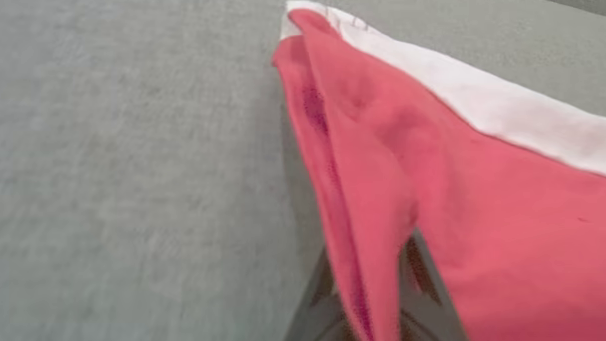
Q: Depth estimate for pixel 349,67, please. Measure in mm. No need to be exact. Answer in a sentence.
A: It's 146 millimetres away.
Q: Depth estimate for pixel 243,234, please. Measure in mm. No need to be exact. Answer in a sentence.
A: It's 129 millimetres away.
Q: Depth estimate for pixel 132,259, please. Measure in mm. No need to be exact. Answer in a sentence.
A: It's 120 millimetres away.
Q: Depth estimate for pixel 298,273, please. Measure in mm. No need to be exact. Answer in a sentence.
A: It's 125 millimetres away.
